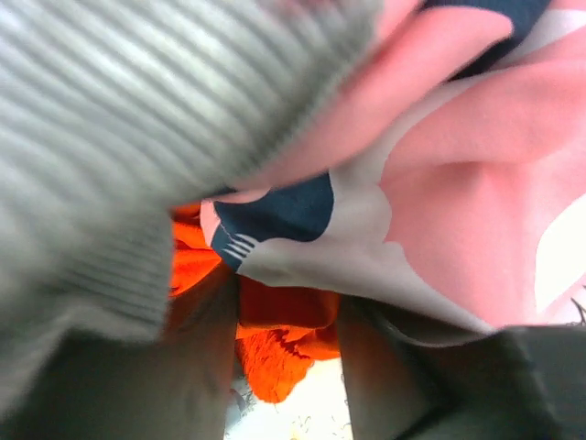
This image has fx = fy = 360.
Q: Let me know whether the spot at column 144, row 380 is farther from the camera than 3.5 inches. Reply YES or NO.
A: NO.
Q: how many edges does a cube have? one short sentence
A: A cube has 12 edges.
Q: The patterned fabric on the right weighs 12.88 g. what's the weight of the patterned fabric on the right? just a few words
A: 12.88 g
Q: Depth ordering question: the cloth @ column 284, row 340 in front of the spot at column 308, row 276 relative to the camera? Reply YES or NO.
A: NO.
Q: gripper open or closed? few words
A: open
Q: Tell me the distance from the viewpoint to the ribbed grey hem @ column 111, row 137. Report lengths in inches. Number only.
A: 2.2
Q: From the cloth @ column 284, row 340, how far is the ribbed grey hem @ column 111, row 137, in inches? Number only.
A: 4.9
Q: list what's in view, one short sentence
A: A ribbed grey fabric, a pink, white and navy patterned fabric, an orange fabric, and two dark gripper fingers over a pale surface.
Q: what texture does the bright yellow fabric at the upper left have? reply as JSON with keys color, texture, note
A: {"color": "grey", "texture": "ribbed", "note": "the fabric at the upper left is grey, not yellow"}
